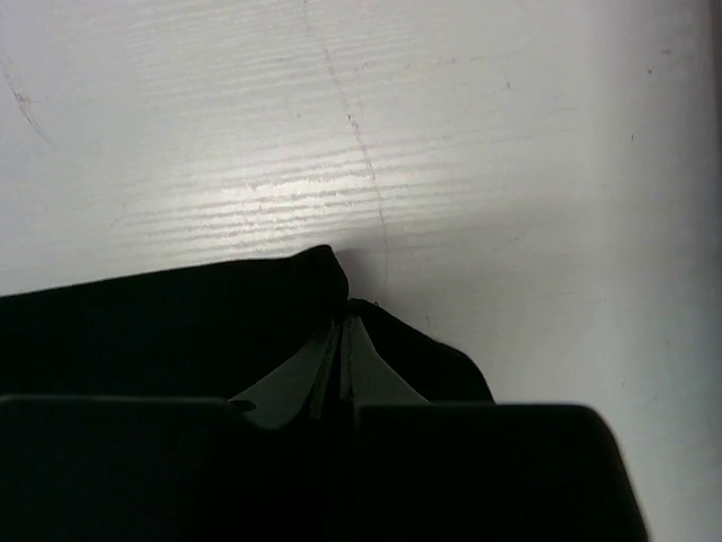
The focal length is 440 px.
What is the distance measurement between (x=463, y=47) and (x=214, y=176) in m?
0.11

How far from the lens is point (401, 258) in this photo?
0.18m

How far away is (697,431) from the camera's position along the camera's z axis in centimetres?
18.7

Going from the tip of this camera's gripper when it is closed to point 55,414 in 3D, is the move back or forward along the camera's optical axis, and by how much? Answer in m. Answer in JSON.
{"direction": "back", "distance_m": 0.116}

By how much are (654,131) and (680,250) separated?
0.162ft

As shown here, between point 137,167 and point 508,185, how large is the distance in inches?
5.77

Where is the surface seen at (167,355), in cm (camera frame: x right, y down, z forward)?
(-7.9, 3.1, 17.8)

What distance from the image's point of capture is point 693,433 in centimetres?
18.7

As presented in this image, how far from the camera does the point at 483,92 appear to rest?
172mm

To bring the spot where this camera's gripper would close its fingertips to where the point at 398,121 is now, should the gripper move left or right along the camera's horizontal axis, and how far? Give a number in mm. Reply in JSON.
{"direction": "right", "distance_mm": 21}

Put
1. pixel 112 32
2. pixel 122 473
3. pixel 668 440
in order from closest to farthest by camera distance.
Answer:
pixel 122 473 → pixel 112 32 → pixel 668 440

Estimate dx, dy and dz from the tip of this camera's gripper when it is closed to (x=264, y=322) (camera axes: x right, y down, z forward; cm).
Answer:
(-3.3, 0.1, 2.9)

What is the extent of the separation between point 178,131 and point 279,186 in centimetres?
4.4

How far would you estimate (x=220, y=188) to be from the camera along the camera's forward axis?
0.569ft

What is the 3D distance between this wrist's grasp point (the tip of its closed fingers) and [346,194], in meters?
0.06

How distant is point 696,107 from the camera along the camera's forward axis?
0.17 m

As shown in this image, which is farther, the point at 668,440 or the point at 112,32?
the point at 668,440

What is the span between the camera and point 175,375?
0.18 m

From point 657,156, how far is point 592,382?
9.6 cm

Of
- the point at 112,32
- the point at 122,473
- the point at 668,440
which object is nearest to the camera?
the point at 122,473

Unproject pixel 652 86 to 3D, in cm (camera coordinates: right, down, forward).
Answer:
(11.6, -7.6, 17.3)

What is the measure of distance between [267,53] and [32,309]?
0.14 m

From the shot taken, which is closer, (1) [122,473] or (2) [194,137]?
(1) [122,473]

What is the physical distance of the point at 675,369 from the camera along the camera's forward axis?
184 millimetres

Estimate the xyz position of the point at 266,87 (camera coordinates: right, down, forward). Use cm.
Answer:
(-3.7, -7.4, 17.0)

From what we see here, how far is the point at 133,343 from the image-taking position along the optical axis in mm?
178
